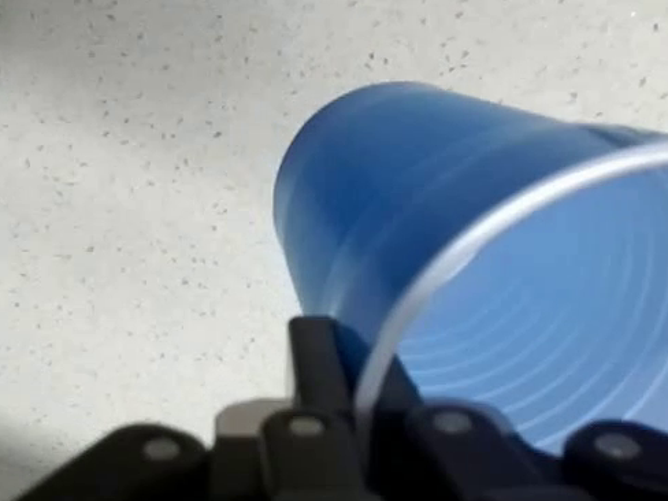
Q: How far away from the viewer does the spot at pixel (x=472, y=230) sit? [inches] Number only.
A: 5.5
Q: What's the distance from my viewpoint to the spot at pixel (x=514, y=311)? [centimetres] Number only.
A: 23.0
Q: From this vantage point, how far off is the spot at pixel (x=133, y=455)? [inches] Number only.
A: 4.6
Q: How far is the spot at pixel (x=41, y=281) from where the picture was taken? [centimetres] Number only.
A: 43.0
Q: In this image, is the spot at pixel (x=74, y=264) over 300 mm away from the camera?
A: yes
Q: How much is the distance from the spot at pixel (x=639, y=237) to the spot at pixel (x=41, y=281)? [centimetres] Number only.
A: 28.8
